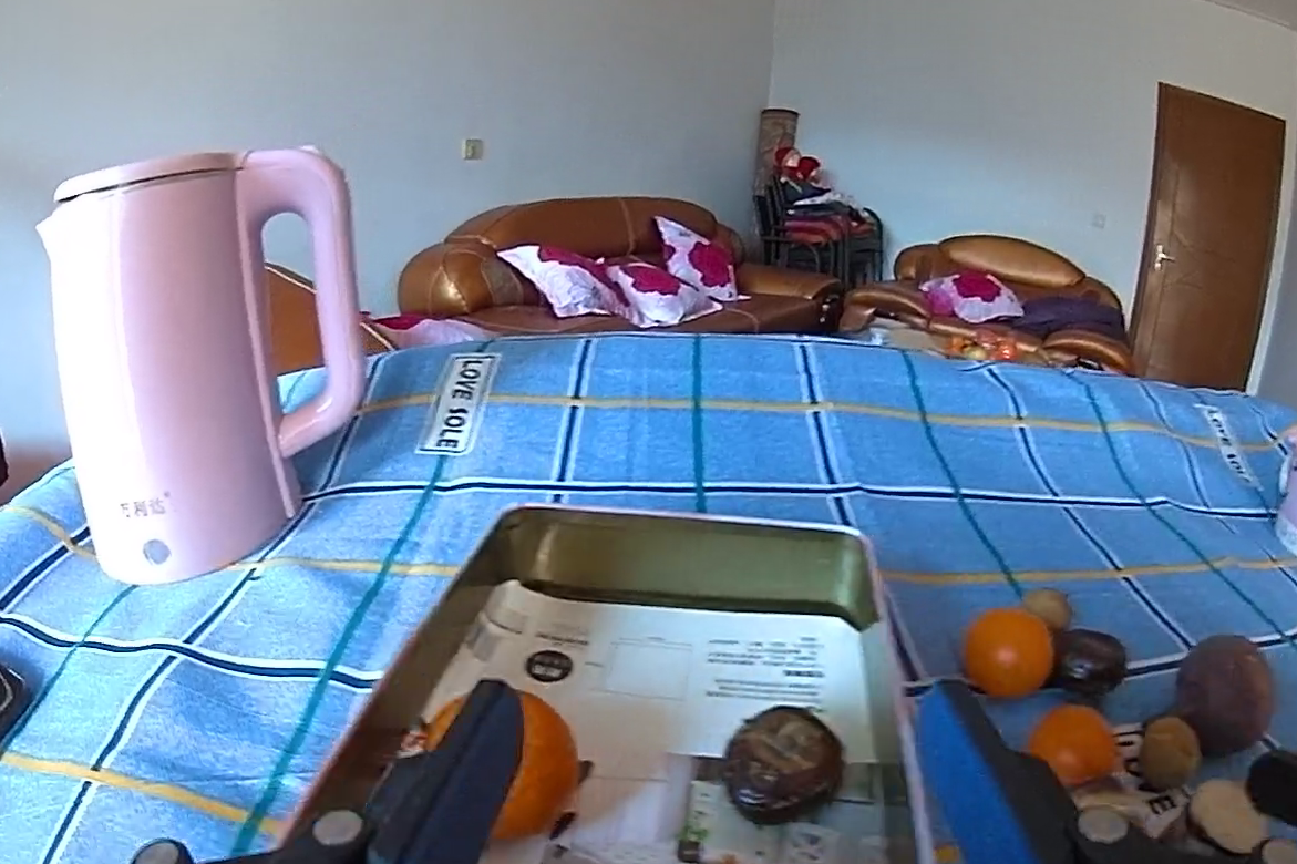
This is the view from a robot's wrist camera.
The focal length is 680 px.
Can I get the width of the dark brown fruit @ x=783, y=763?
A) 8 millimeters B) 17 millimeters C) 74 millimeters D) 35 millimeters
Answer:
D) 35 millimeters
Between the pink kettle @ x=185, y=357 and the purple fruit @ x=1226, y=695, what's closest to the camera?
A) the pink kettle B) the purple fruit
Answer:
B) the purple fruit
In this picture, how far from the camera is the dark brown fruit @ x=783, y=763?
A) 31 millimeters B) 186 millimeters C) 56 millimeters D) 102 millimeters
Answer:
B) 186 millimeters
